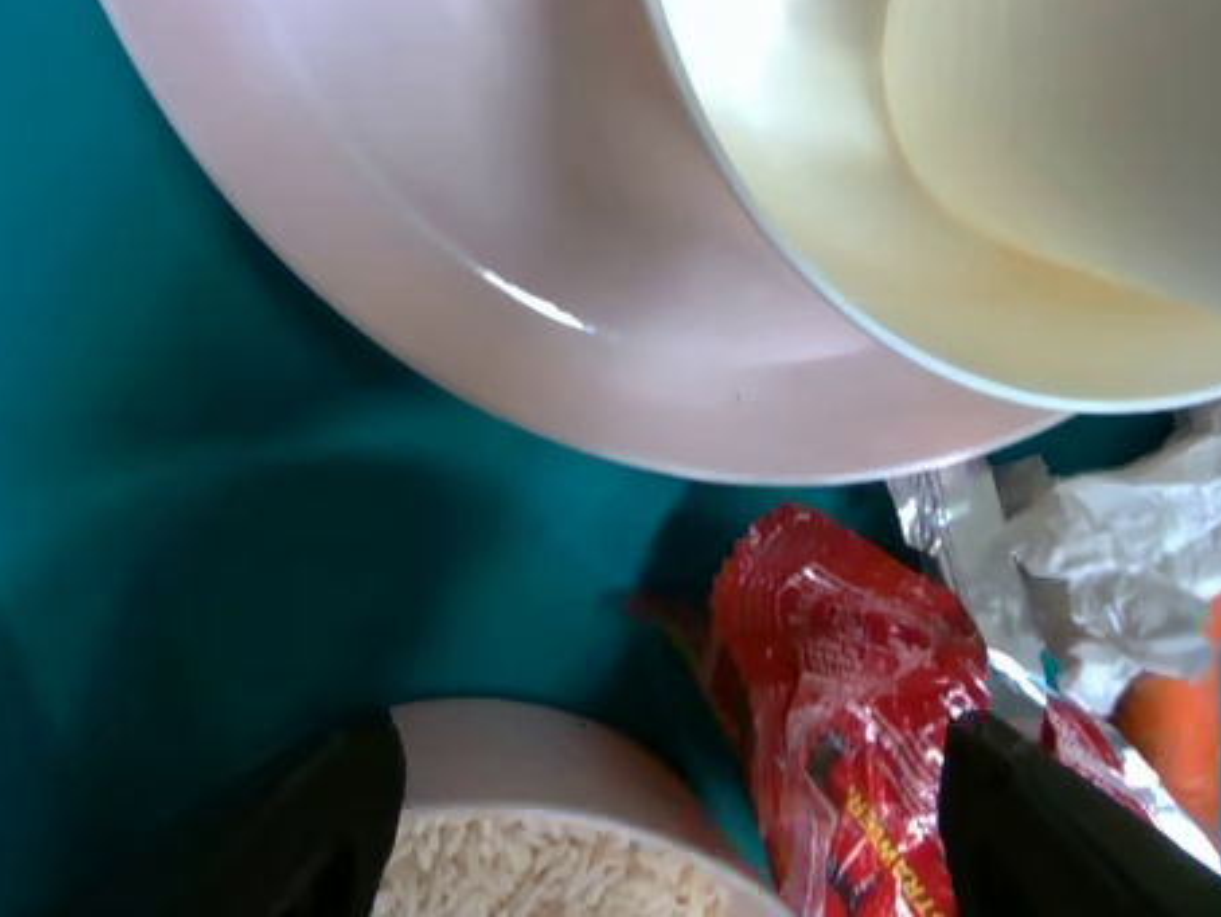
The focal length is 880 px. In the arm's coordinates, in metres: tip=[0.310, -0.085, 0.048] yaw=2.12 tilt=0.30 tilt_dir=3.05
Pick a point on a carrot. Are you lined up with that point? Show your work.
Carrot: pixel (1171, 705)
Where the gripper would land: (610, 567)
Error right in the image ≈ 0.098 m
Error up in the image ≈ -0.026 m
Image right, in the arm's axes = (cos(yaw), sin(yaw)) = (cos(2.12), sin(2.12)) = (-0.522, 0.853)
Image up, in the arm's axes = (-sin(yaw), cos(yaw)) = (-0.853, -0.522)
Move = error right * image right + error up * image up = 0.098 * (-0.522, 0.853) + (-0.026) * (-0.853, -0.522) = (-0.029, 0.097) m
Goal = tip + move = (0.310, -0.085) + (-0.029, 0.097) = (0.281, 0.012) m
Length of the move = sqrt((-0.029)^2 + 0.097^2) = 0.101 m
Lined up (within 0.02 m)? 0.101 >= 0.02, so no
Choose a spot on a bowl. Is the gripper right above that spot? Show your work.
Bowl: pixel (1039, 334)
Where the gripper would land: (610, 567)
Error right in the image ≈ 0.051 m
Error up in the image ≈ 0.043 m
Image right, in the arm's axes = (cos(yaw), sin(yaw)) = (cos(2.12), sin(2.12)) = (-0.522, 0.853)
Image up, in the arm's axes = (-sin(yaw), cos(yaw)) = (-0.853, -0.522)
Move = error right * image right + error up * image up = 0.051 * (-0.522, 0.853) + 0.043 * (-0.853, -0.522) = (-0.063, 0.021) m
Goal = tip + move = (0.310, -0.085) + (-0.063, 0.021) = (0.247, -0.064) m
Length of the move = sqrt((-0.063)^2 + 0.021^2) = 0.066 m
Lined up (within 0.02 m)? 0.066 >= 0.02, so no
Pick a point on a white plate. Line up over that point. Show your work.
White plate: pixel (418, 98)
Where the gripper would land: (610, 567)
Error right in the image ≈ -0.026 m
Error up in the image ≈ 0.074 m
Image right, in the arm's axes = (cos(yaw), sin(yaw)) = (cos(2.12), sin(2.12)) = (-0.522, 0.853)
Image up, in the arm's axes = (-sin(yaw), cos(yaw)) = (-0.853, -0.522)
Move = error right * image right + error up * image up = -0.026 * (-0.522, 0.853) + 0.074 * (-0.853, -0.522) = (-0.050, -0.061) m
Goal = tip + move = (0.310, -0.085) + (-0.050, -0.061) = (0.260, -0.146) m
Length of the move = sqrt((-0.050)^2 + (-0.061)^2) = 0.079 m
Already lined up (within 0.02 m)? 0.079 >= 0.02, so no
